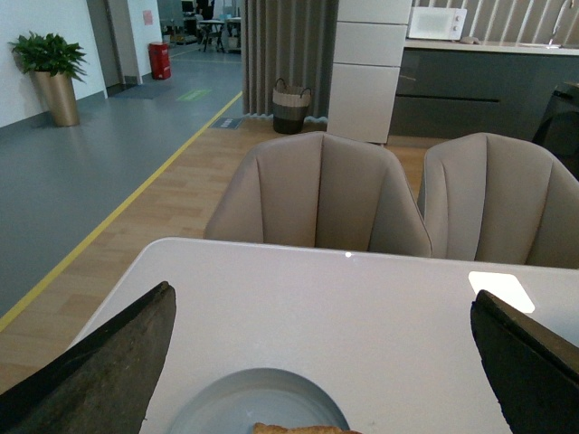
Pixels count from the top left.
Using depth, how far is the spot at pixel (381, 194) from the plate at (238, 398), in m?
roughly 0.518 m
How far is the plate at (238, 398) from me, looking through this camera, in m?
roughly 0.440 m
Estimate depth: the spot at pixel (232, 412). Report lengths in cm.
roughly 42.4 cm
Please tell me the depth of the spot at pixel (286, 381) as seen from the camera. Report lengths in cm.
roughly 45.4 cm
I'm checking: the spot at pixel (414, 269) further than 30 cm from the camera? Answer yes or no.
yes
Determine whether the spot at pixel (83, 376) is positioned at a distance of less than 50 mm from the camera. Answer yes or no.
no
